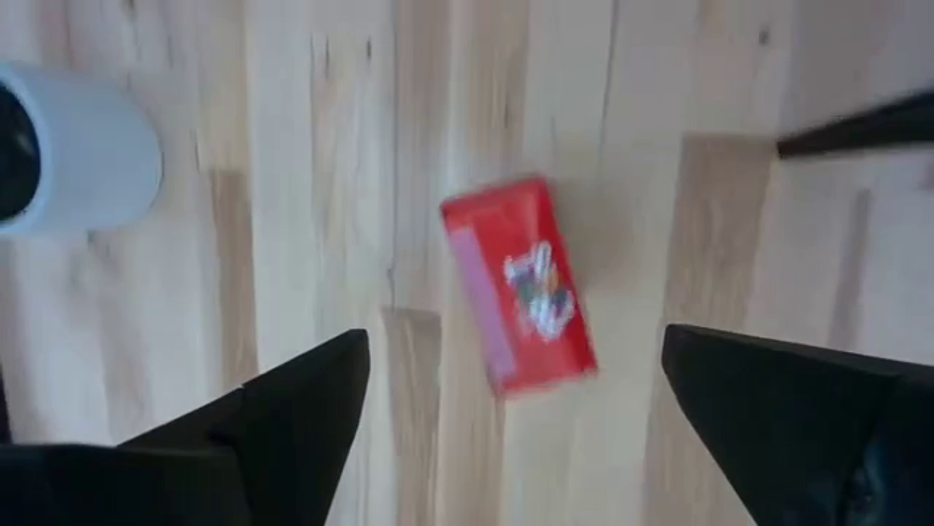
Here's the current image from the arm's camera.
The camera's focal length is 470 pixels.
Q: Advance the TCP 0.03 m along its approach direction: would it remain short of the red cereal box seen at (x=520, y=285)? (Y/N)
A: Y
